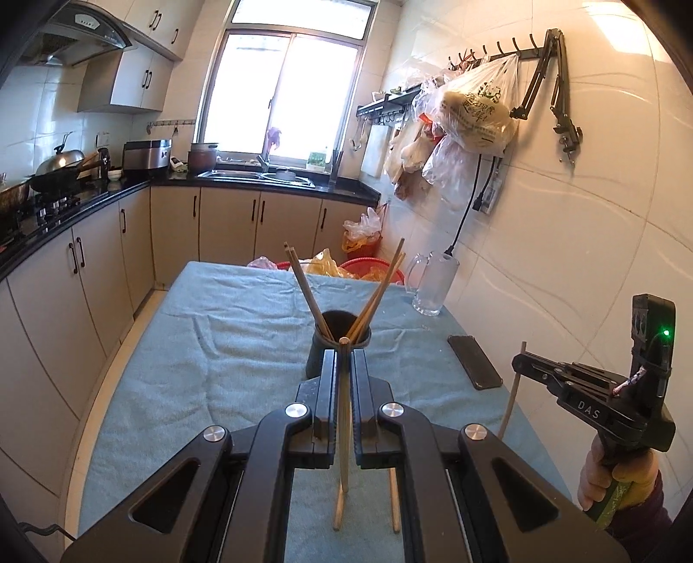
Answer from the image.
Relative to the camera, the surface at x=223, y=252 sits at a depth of 153.6 centimeters.
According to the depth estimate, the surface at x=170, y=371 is 32.4 centimeters from the camera.
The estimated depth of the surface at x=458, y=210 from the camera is 77.8 centimeters.
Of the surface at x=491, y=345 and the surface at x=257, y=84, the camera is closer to the surface at x=491, y=345.
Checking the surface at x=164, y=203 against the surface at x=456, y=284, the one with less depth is the surface at x=456, y=284.
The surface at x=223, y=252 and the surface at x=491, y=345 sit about 151.5 centimeters from each other.
